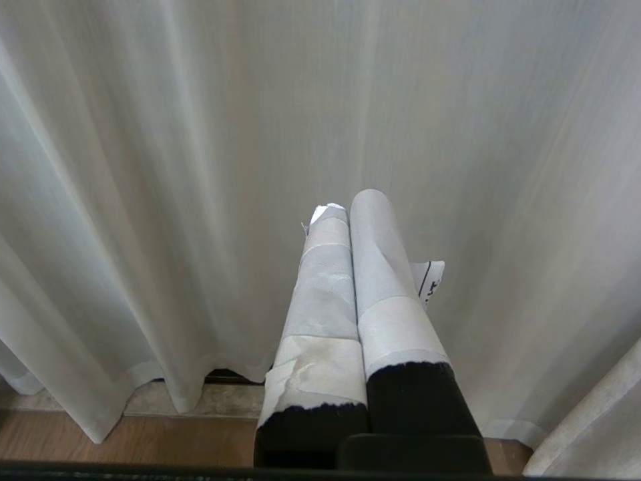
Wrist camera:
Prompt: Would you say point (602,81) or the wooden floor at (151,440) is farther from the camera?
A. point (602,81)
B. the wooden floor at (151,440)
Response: B.

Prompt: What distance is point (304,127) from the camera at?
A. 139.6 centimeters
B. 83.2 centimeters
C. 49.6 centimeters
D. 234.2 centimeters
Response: C.

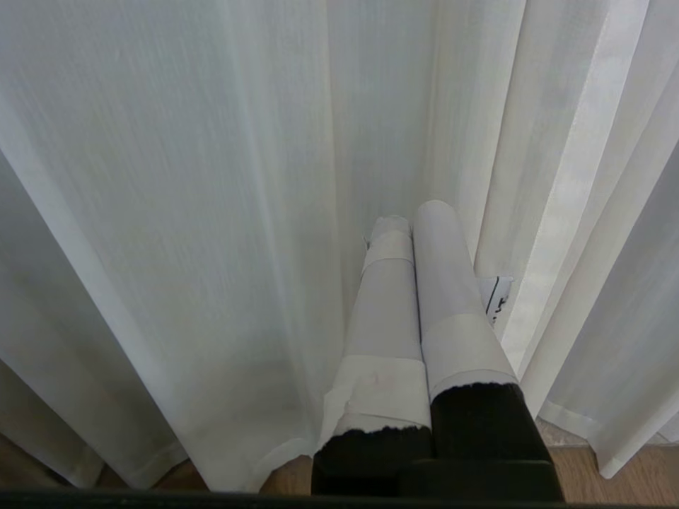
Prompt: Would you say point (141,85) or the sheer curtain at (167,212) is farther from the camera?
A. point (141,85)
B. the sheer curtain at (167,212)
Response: B.

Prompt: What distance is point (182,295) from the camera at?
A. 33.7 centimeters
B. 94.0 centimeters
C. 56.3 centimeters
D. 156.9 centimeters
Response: C.

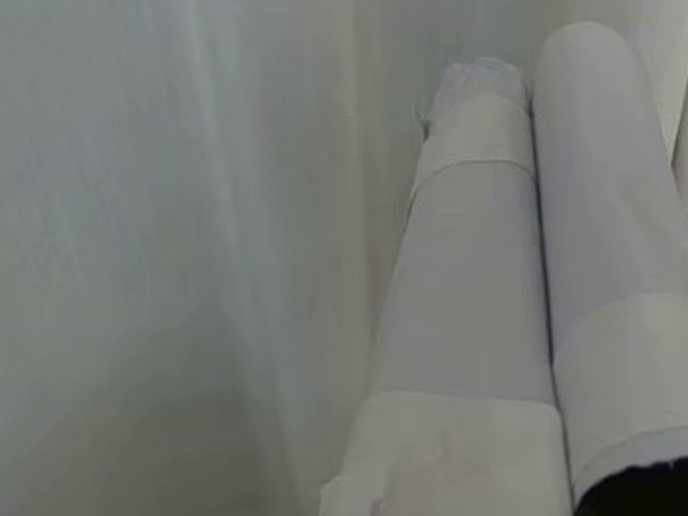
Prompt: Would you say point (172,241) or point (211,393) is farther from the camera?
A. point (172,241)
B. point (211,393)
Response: B.

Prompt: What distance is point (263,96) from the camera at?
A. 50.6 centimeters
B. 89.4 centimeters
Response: A.

